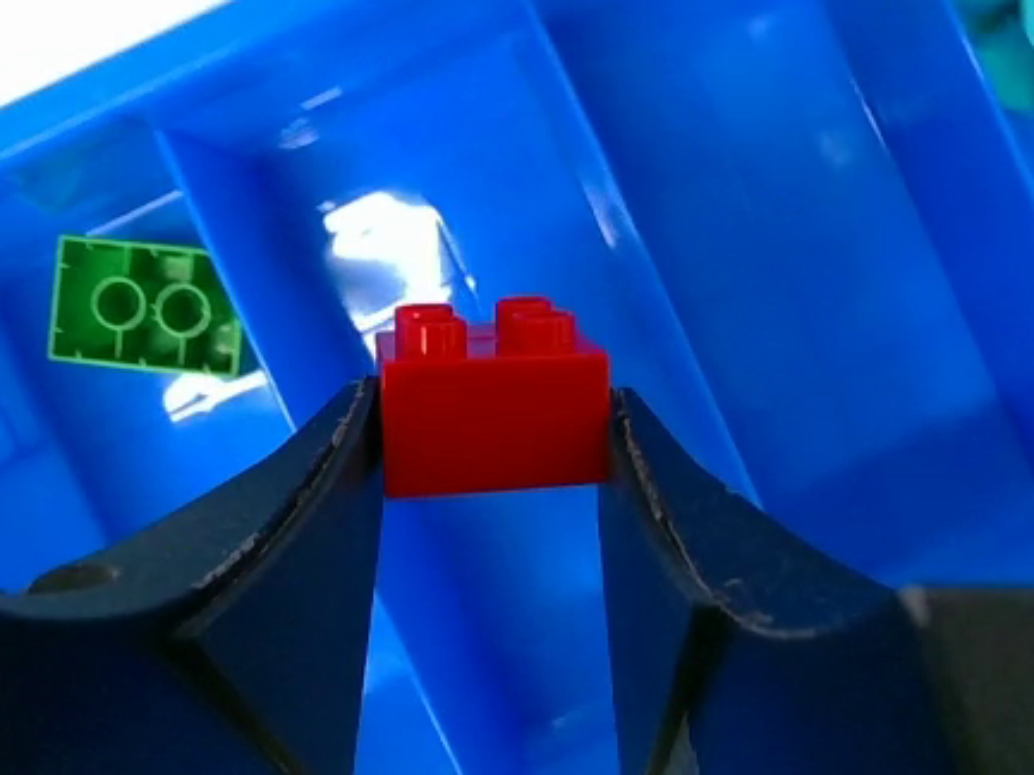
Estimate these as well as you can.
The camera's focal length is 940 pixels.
depth of the green lego at (135, 304)
Give it in cm. No need to be exact. Just the number. -> 24
What's the red lego at (491, 407)'s width? Give it in cm. No need to be exact. Just the number. -> 3
Give the depth of the red lego at (491, 407) relative to the camera. Give it in cm. No need to be exact. Just the number. -> 13
